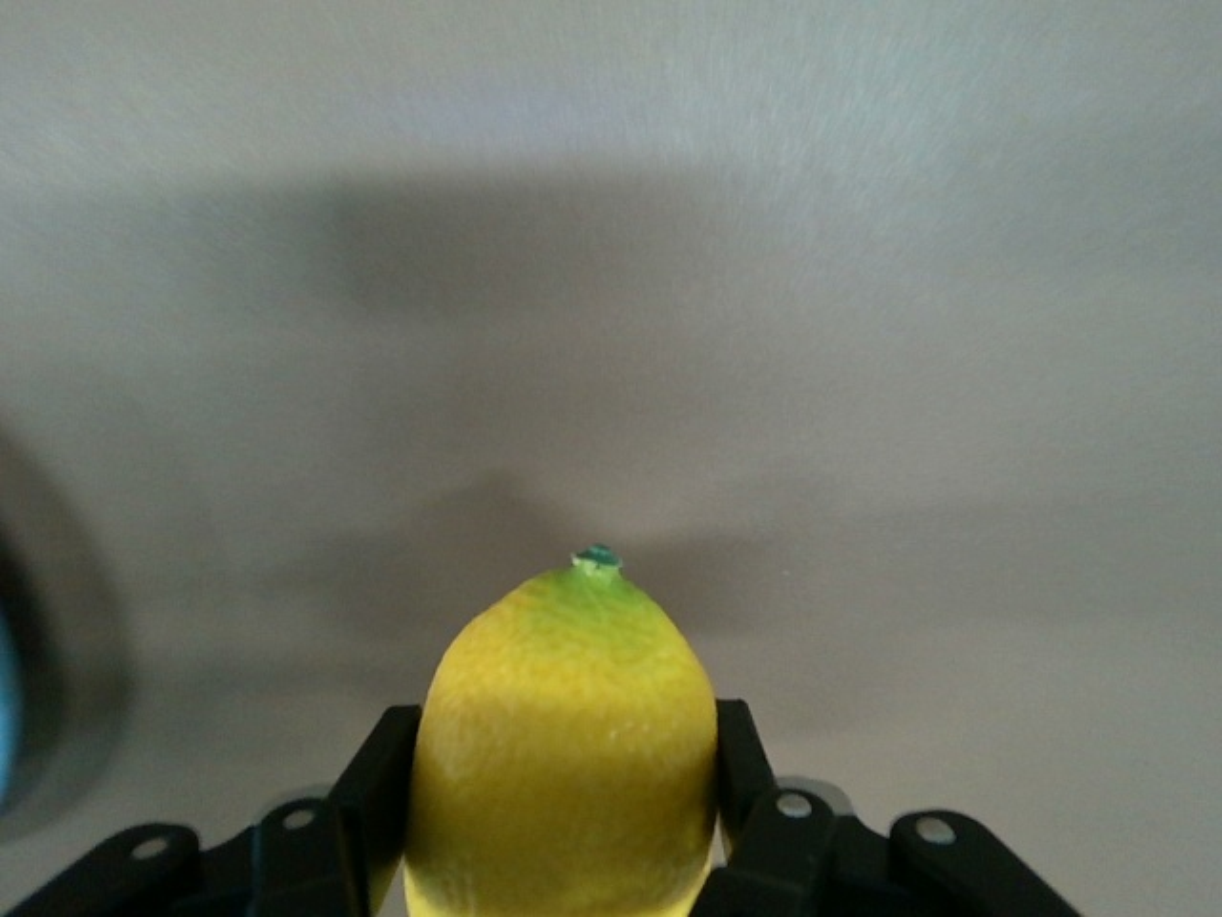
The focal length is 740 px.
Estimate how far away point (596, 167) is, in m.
0.179
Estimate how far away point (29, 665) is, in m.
0.235
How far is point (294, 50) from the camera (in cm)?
17.2
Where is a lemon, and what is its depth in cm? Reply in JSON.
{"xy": [566, 772], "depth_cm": 11.8}
